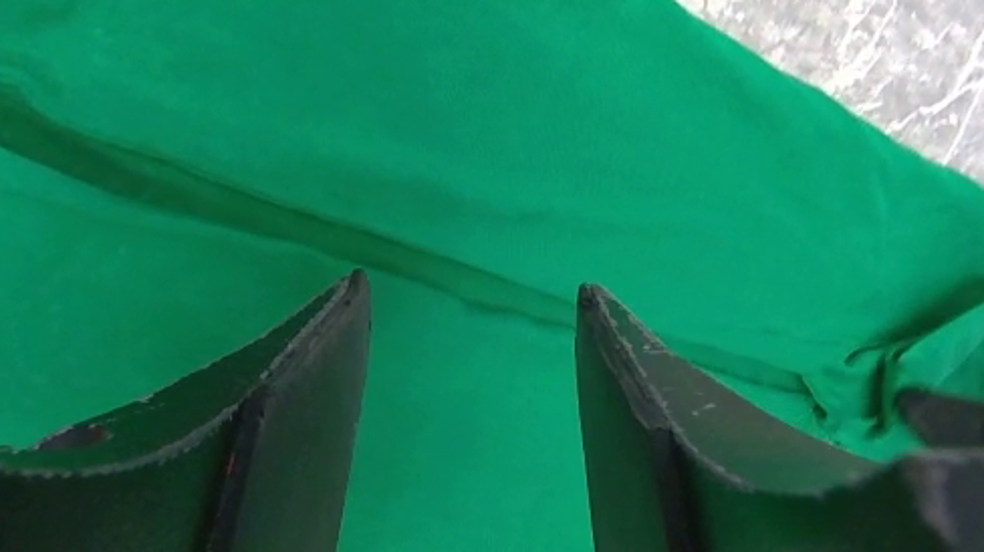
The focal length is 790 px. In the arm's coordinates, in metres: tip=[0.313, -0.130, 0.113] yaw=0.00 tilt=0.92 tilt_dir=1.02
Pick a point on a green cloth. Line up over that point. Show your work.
Green cloth: pixel (212, 47)
Spot straight below the gripper: (294, 225)
Error right in the picture ~ -0.022 m
Error up in the picture ~ 0.050 m
Picture right, in the arm's axes = (cos(yaw), sin(yaw)) = (cos(0.00), sin(0.00)) = (1.000, 0.000)
Picture up, in the arm's axes = (-sin(yaw), cos(yaw)) = (0.000, 1.000)
Move = error right * picture right + error up * picture up = -0.022 * (1.000, 0.000) + 0.050 * (0.000, 1.000) = (-0.022, 0.050) m
Goal = tip + move = (0.313, -0.130) + (-0.022, 0.050) = (0.291, -0.080) m
Distance to move = sqrt((-0.022)**2 + 0.050**2) = 0.055 m
Already lined up (within 0.02 m)? 0.055 >= 0.02, so no
